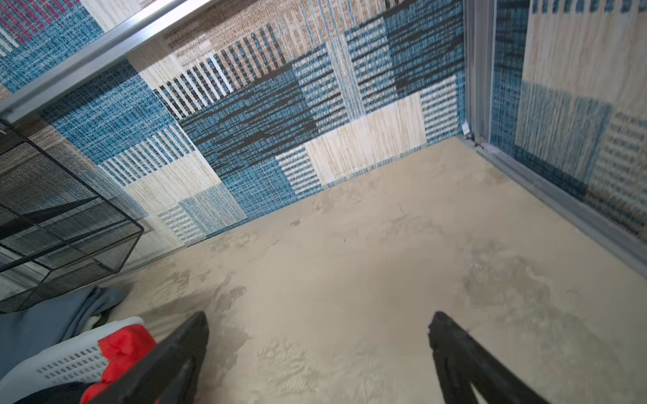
The along-axis distance from the fingertips to the white basket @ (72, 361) works out to 133 millimetres.
From the hand's current position, the white basket is to the left.
